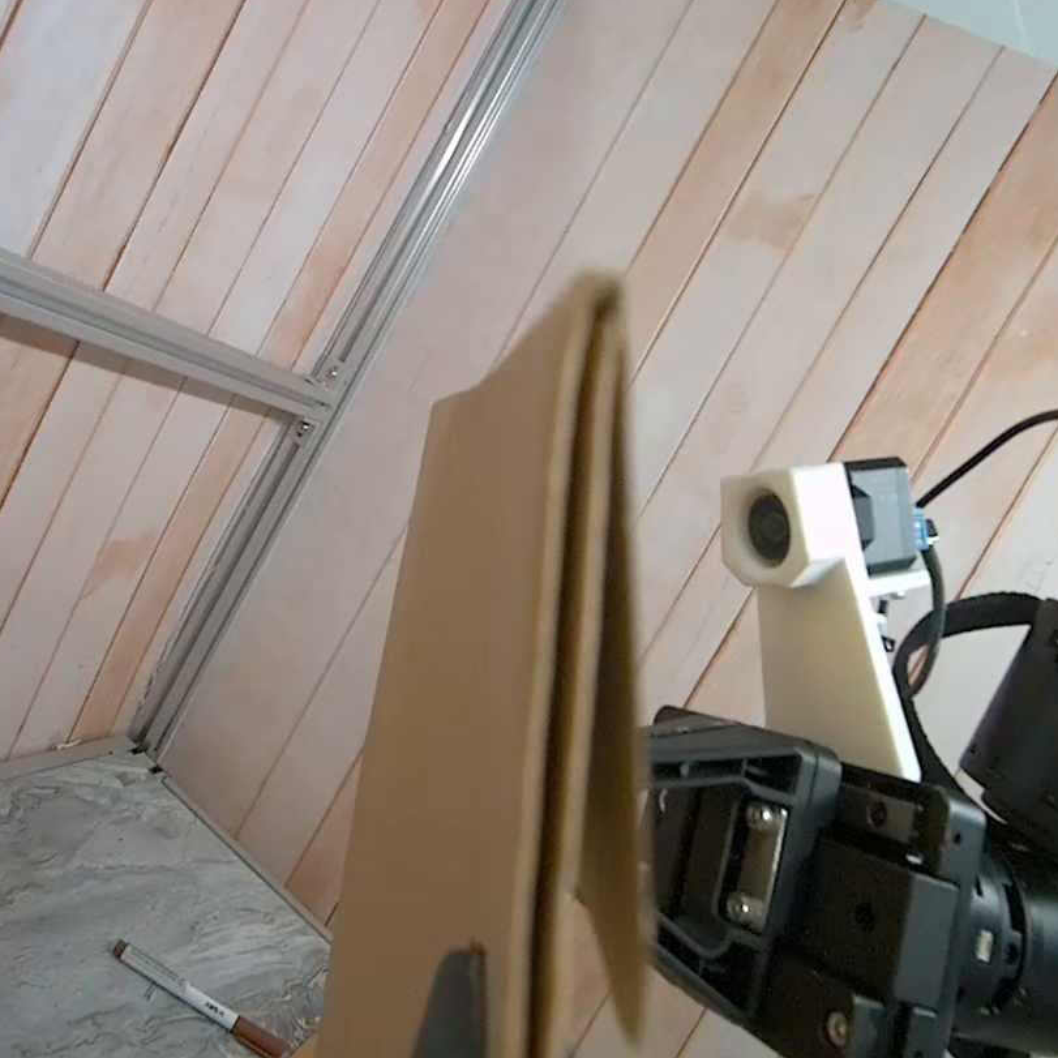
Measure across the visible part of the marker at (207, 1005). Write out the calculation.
True size ~ 14.0 cm
Opposite edges: (115, 943), (283, 1056)
Size in pixels = sqrt((283 - 115)**2 + (1056 - 943)**2) = 202 px
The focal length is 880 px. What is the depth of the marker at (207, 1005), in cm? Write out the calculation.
Distance = focal length * true size / size in pixels = 880 * 14.0 / 202 = 61.0 cm
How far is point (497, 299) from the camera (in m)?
0.860
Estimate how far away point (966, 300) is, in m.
0.741
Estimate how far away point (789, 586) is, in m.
0.261
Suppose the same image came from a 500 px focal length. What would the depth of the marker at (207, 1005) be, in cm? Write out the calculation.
Distance = focal length * true size / size in pixels = 500 * 14.0 / 202 = 34.7 cm
